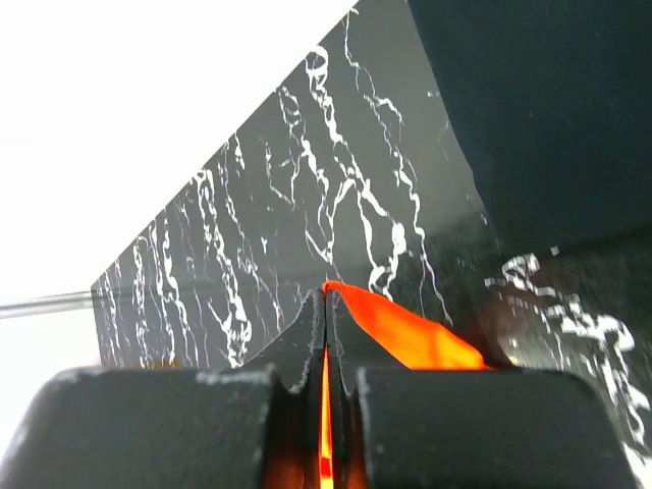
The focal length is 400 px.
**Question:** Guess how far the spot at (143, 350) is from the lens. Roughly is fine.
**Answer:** 63 centimetres

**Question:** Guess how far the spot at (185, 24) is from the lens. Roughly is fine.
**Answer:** 29 centimetres

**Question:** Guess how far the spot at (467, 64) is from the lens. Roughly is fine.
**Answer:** 22 centimetres

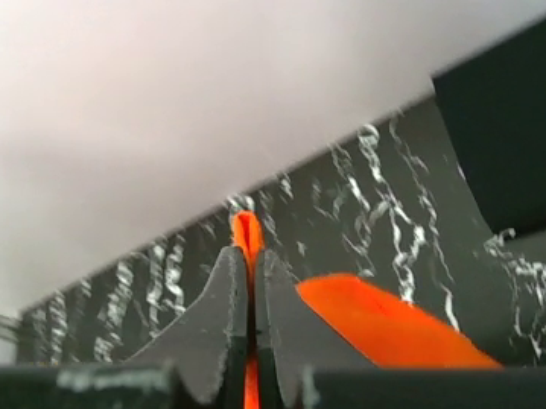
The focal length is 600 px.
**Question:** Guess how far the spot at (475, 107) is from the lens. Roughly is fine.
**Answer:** 69 centimetres

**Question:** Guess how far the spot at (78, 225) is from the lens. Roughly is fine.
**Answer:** 90 centimetres

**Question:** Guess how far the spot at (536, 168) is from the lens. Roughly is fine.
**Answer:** 62 centimetres

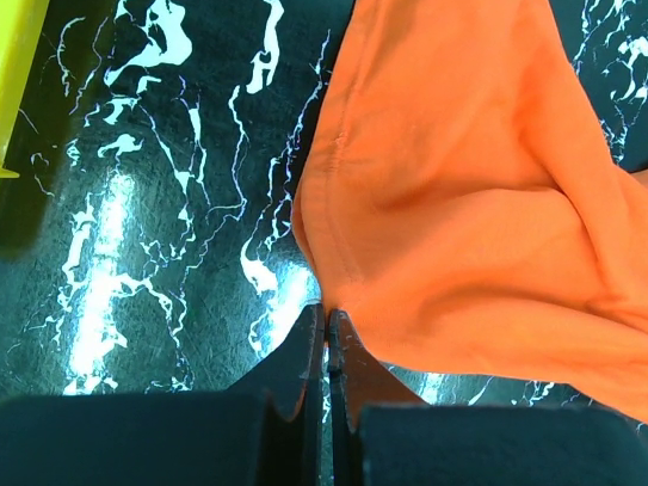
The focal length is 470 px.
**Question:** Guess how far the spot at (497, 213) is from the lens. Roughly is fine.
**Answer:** 27 centimetres

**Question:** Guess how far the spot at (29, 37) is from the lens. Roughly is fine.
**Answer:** 22 centimetres

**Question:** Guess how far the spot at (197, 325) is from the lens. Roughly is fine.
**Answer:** 27 centimetres

